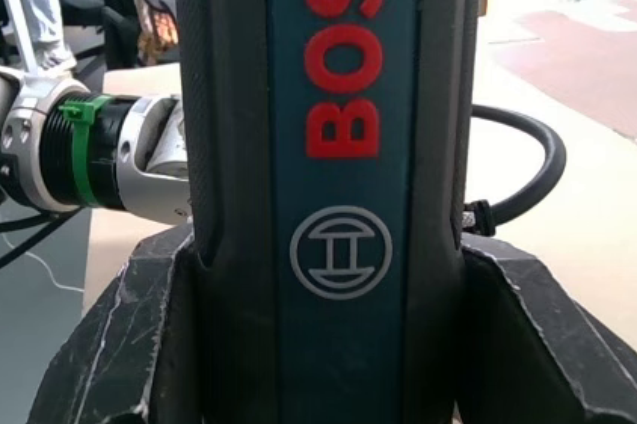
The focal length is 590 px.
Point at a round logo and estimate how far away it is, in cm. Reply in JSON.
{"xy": [341, 249], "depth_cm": 6.5}
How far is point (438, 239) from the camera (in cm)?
6.8
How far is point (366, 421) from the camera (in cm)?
7.3
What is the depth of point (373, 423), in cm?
7.3
